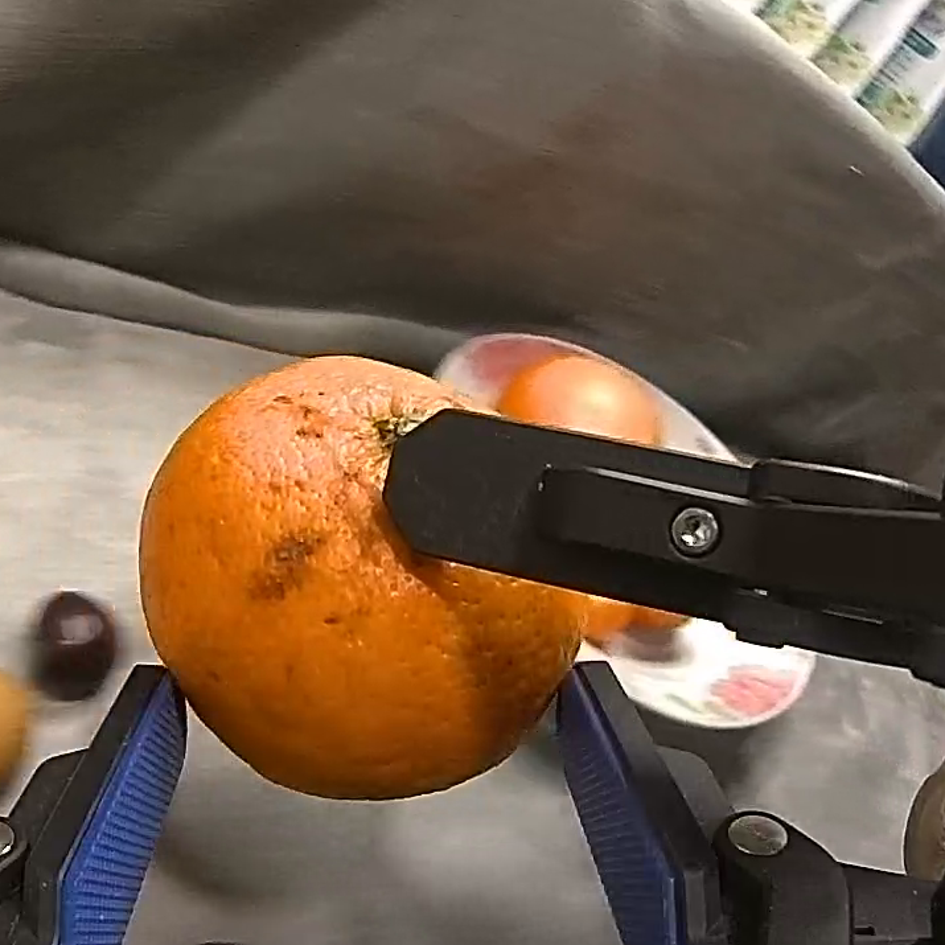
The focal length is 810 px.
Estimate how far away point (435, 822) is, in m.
0.194
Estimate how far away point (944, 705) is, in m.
0.355
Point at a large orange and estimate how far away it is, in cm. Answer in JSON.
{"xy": [357, 666], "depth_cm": 10.2}
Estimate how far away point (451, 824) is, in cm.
19.6
